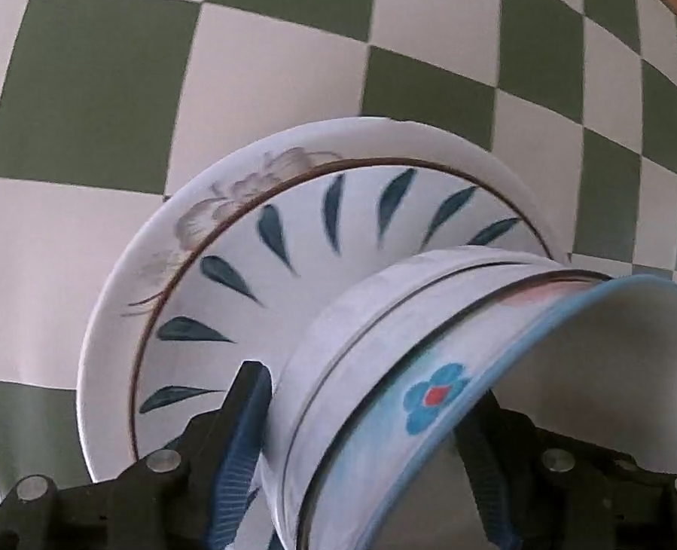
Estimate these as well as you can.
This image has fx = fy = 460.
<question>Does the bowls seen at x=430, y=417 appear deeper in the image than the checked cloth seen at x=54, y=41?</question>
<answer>Nope.</answer>
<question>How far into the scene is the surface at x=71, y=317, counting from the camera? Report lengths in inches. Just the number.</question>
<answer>6.3</answer>
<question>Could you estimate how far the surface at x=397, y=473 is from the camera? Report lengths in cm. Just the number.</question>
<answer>7.2</answer>
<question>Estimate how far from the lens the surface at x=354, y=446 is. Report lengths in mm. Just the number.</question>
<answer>85</answer>
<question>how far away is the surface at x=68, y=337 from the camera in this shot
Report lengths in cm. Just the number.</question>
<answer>16.1</answer>
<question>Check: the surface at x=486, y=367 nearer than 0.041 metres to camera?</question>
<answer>Nope.</answer>
